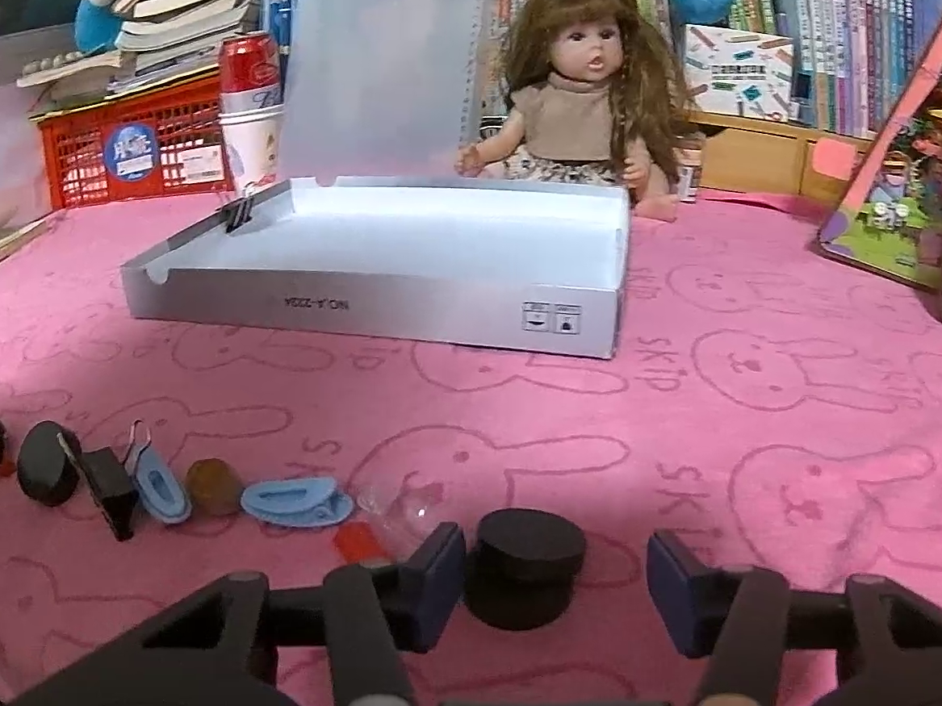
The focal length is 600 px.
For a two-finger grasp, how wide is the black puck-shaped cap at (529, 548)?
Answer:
0.030m
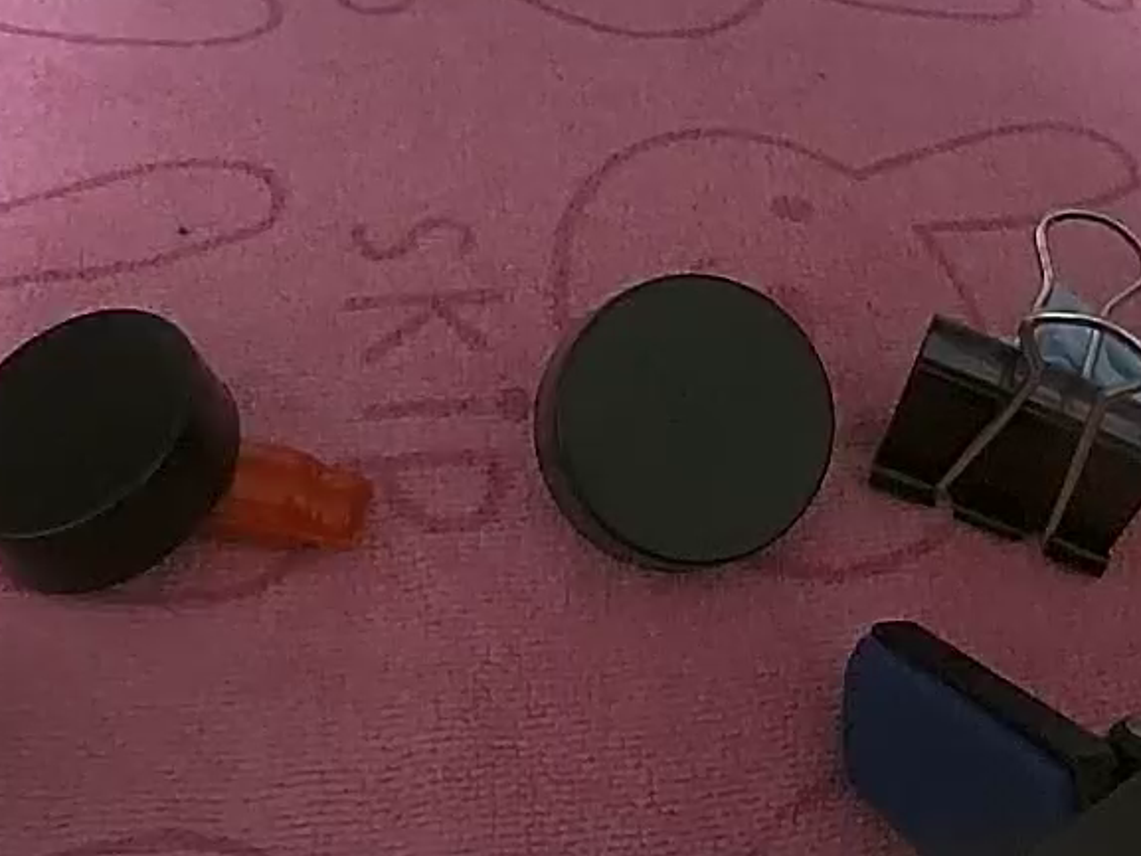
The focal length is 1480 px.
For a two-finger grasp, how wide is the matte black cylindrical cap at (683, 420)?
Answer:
0.034m
